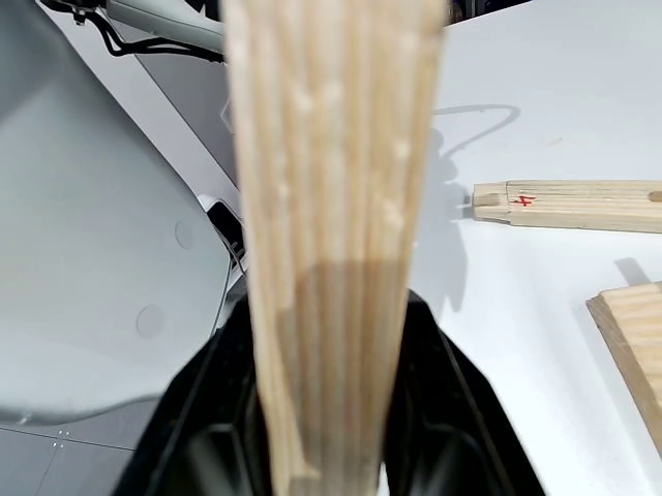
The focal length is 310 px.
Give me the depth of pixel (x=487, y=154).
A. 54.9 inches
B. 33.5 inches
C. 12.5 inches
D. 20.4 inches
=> C
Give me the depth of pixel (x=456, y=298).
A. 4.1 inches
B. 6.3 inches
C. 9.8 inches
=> C
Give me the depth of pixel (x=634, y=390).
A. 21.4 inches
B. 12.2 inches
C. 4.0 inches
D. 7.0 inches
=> D
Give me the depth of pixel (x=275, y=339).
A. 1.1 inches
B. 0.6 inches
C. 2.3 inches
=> C
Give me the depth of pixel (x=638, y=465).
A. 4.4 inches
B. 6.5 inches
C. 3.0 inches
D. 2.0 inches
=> B
